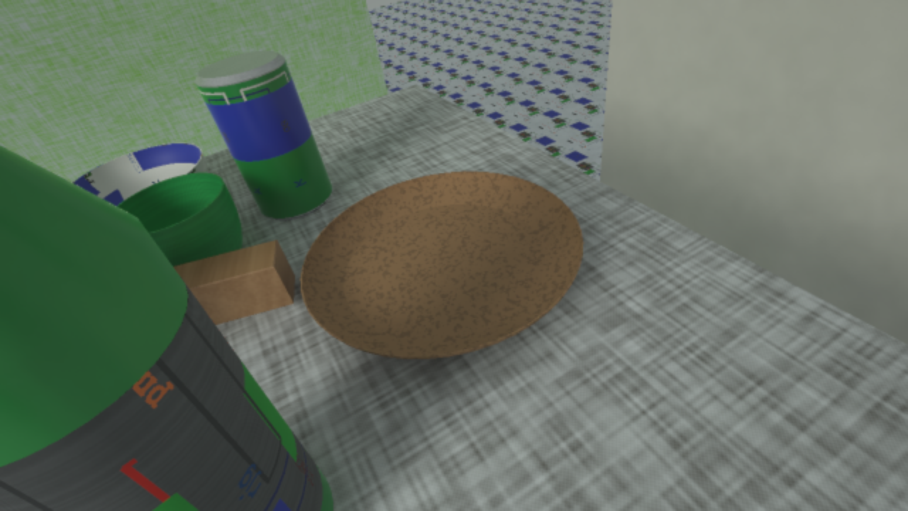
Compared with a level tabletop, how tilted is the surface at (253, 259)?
0 deg
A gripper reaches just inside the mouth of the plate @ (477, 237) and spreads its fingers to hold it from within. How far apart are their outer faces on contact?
7.2 inches
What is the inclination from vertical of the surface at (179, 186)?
1 deg
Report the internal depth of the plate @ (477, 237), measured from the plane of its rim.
0.6 inches
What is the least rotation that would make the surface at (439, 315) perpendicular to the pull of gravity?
0 deg
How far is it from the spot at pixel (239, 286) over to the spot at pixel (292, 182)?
4.4 inches
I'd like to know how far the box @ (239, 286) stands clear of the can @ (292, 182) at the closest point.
2.9 inches
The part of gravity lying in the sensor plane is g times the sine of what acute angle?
51 deg
